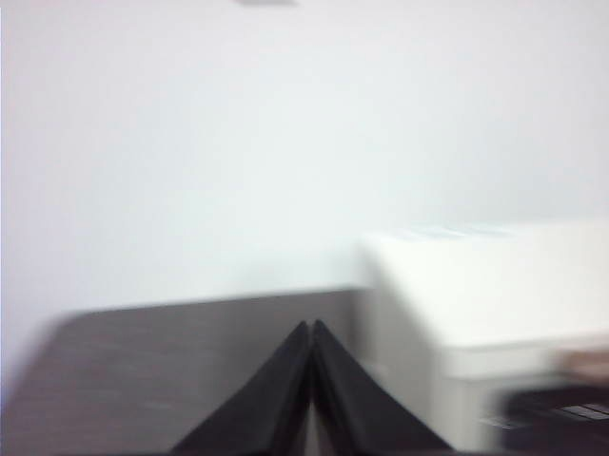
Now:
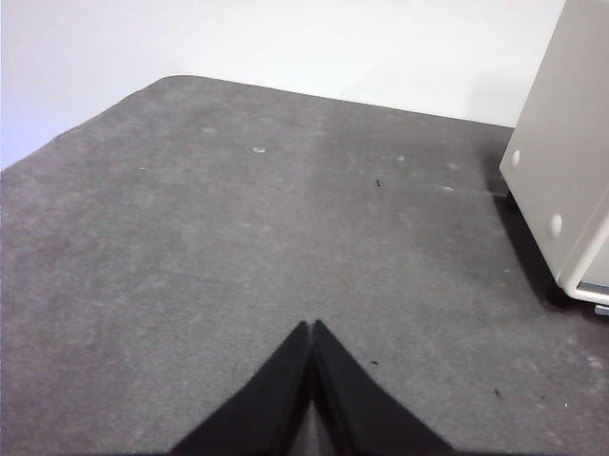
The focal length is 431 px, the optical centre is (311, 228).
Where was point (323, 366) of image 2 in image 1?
on the gripper
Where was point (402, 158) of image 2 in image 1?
hidden
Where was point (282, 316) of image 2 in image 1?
out of view
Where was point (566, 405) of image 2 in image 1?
out of view
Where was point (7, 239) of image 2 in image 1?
out of view
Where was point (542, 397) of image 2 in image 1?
out of view
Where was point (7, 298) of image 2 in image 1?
out of view
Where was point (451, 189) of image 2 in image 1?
hidden
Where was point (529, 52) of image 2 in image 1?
[359, 228]
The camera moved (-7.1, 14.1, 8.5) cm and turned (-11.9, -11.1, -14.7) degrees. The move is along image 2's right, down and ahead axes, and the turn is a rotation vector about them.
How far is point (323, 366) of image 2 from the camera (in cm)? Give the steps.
Same point in image 1: it moves with the camera, so can't triangulate
Estimated depth ≈ 9.3 cm
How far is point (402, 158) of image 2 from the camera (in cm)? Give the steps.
Same point in image 1: hidden, so can't triangulate
Estimated depth ≈ 53.4 cm
